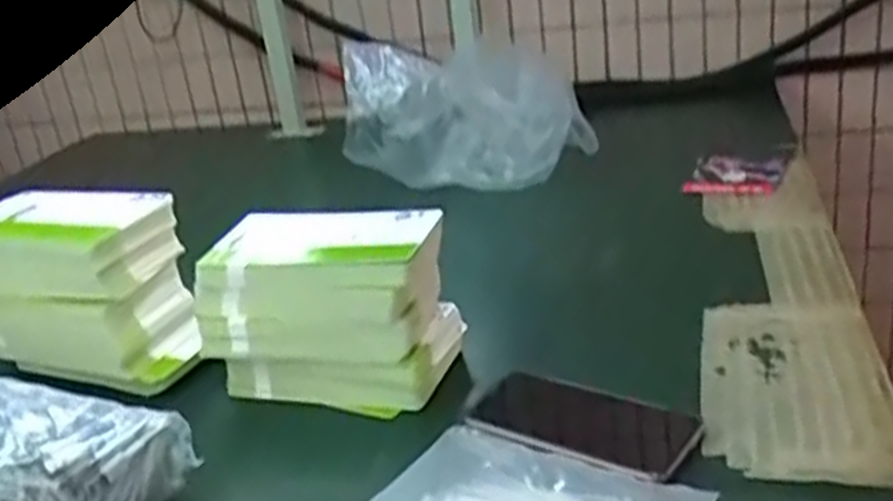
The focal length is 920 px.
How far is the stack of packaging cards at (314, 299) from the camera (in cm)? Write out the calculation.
Endpoints: (194, 311), (460, 313)
True size ≈ 21.5 cm
Apparent size = sqrt((460 - 194)^2 + (313 - 311)^2) = 266 px
Distance = focal length * true size / apparent size = 920 * 21.5 / 266 = 74.4 cm
